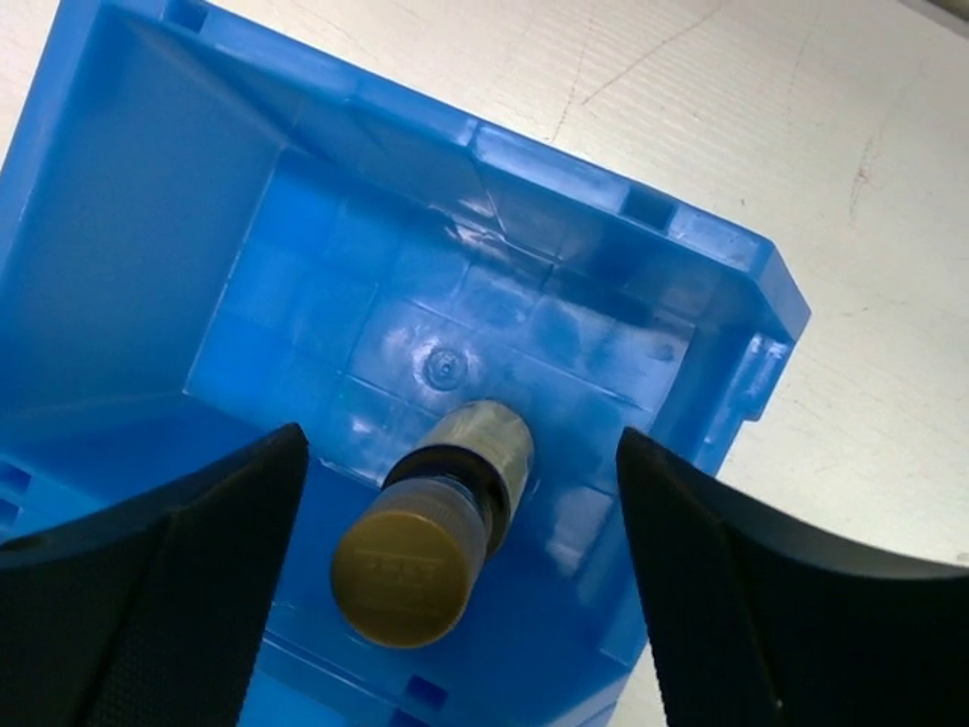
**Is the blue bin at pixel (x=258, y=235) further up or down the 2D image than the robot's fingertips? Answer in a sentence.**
In the 2D image, the blue bin at pixel (x=258, y=235) appears further up.

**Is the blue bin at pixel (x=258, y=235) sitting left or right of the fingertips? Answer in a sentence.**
From the hand's current position, the blue bin at pixel (x=258, y=235) is to the left.

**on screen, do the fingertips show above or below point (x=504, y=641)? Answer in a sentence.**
In the image, the fingertips are above point (x=504, y=641).

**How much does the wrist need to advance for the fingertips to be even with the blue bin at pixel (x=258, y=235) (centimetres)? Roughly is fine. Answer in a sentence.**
The blue bin at pixel (x=258, y=235) lies ahead of the gripper tips, along the gripper axis, by 14 cm.

